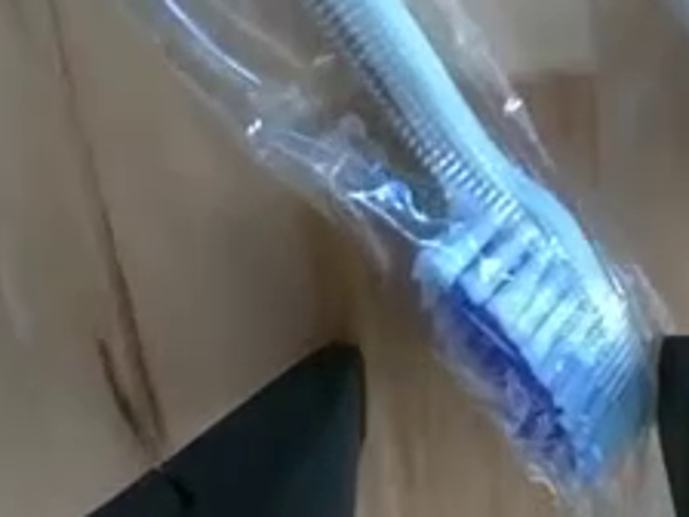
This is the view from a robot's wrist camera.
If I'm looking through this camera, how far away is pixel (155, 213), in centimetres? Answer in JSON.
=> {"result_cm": 9.2}
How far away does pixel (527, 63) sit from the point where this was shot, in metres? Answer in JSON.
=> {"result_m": 0.091}
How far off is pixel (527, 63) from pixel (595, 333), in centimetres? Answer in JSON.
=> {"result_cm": 2.6}
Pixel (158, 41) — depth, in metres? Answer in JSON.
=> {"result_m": 0.086}
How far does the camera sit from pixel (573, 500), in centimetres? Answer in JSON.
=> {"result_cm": 10.3}
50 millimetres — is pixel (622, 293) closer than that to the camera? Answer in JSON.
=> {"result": false}
